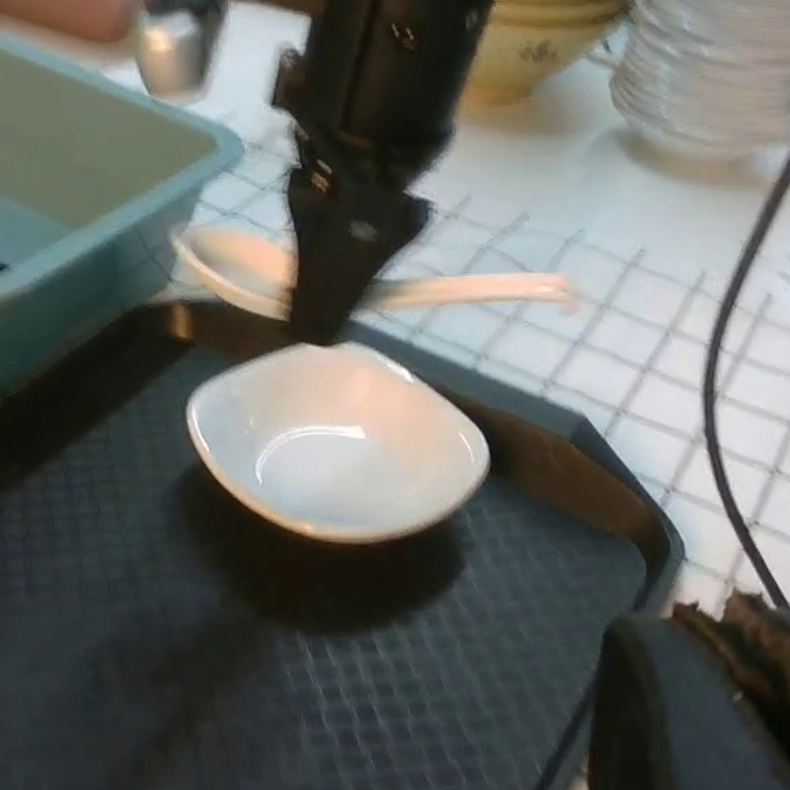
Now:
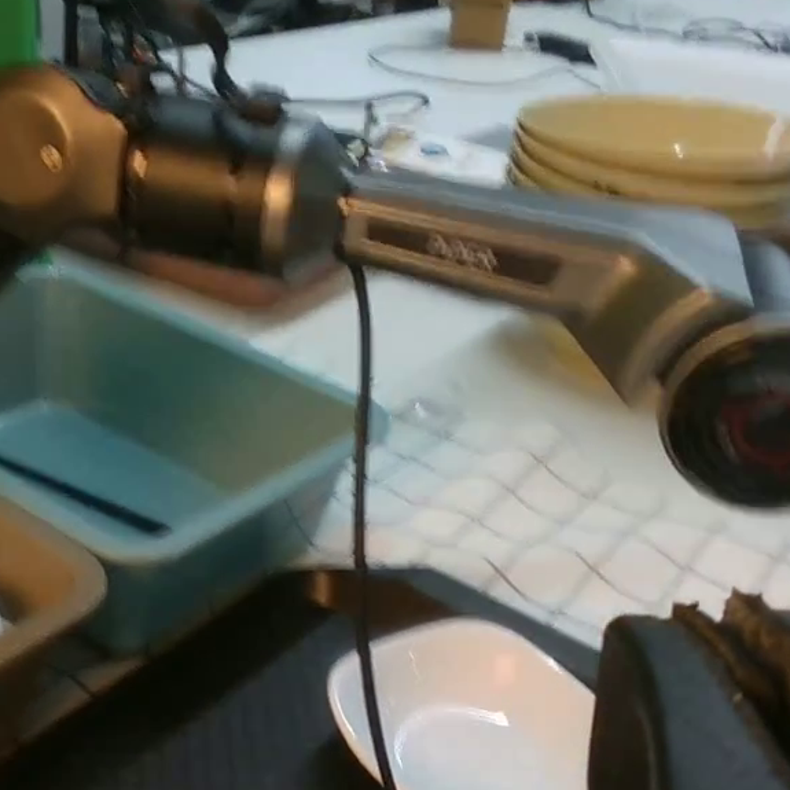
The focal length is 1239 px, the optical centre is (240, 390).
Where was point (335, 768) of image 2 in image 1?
[199, 493]
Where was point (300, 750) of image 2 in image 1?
[162, 479]
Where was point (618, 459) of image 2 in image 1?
[479, 178]
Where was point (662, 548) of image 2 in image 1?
[520, 261]
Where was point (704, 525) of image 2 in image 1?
[561, 236]
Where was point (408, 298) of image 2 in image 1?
[264, 25]
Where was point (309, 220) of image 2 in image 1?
moved
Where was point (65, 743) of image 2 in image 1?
out of view
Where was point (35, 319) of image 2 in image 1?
out of view
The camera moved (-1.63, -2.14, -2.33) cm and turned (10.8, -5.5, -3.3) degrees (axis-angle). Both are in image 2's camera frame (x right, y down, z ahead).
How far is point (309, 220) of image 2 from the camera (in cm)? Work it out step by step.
Match in image 1: it moved, so can't triangulate
Estimated depth ≈ 42.5 cm
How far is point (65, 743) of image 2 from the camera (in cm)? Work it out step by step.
Match in image 1: out of view, so can't triangulate
Estimated depth ≈ 60.8 cm
